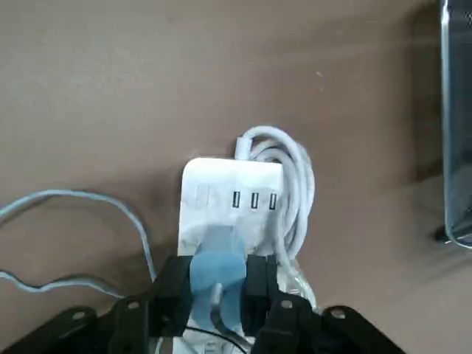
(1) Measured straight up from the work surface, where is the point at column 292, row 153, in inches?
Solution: approx. 1.6 in
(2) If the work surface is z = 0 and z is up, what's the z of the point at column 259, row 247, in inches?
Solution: approx. 1.5 in
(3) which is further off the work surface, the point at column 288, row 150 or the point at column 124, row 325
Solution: the point at column 124, row 325
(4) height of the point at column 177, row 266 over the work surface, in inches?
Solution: approx. 4.0 in
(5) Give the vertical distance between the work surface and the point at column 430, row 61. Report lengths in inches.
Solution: approx. 0.0 in
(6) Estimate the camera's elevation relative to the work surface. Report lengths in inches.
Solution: approx. 8.8 in
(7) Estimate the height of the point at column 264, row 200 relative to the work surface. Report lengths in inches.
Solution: approx. 1.3 in
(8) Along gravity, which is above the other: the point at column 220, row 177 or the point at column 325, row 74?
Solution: the point at column 220, row 177
